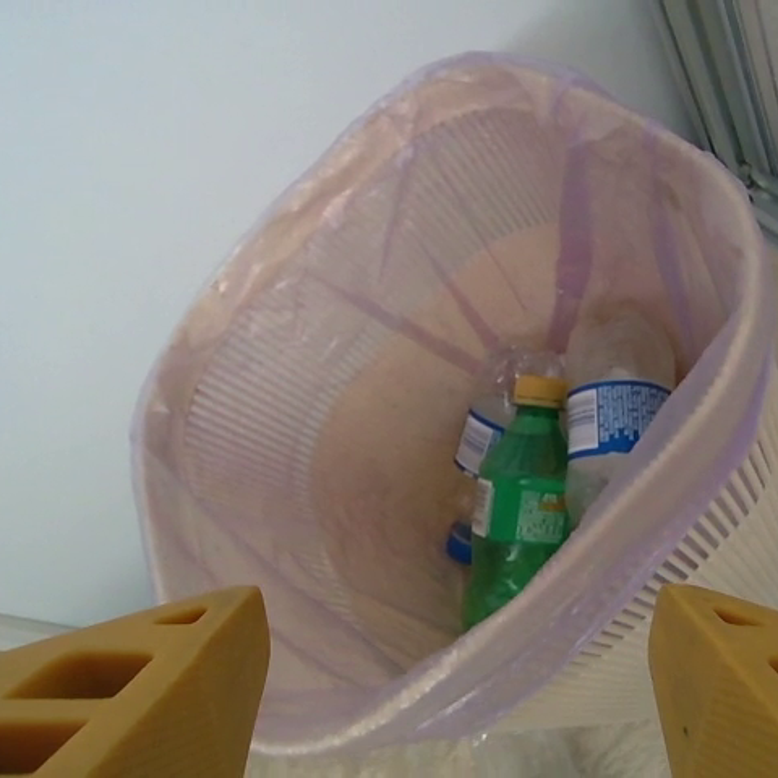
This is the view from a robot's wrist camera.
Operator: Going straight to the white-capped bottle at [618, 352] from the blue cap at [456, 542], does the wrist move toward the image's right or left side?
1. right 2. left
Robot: 1
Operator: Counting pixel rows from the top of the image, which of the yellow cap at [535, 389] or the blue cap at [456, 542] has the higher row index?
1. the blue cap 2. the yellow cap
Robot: 1
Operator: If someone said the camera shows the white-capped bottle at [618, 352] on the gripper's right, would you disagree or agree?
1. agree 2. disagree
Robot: 1
